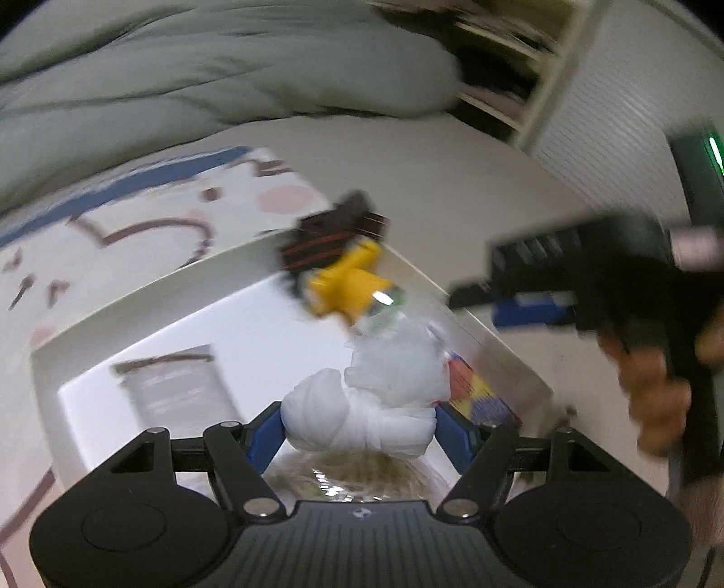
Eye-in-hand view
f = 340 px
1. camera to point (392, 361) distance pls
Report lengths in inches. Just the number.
5.5
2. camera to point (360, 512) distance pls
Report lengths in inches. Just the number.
2.4
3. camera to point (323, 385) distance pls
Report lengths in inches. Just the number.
5.3
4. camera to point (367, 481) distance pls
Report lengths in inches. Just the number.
7.4
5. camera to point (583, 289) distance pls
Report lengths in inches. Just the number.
4.8
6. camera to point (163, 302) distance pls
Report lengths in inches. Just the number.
9.0
